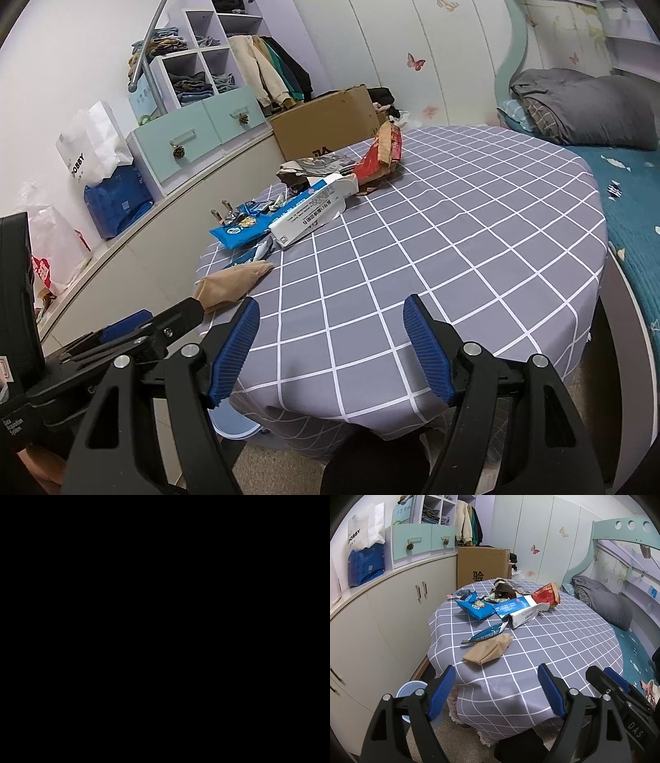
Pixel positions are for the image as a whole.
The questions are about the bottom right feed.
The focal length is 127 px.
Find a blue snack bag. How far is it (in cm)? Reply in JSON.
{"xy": [475, 607], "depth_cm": 25.4}
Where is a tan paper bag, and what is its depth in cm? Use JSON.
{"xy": [489, 649], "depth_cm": 16.4}
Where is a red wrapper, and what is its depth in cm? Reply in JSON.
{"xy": [547, 594], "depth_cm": 33.6}
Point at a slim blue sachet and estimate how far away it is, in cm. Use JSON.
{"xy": [486, 633], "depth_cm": 21.6}
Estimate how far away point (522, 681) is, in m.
0.165
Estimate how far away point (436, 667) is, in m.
0.203
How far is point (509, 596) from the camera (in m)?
0.352
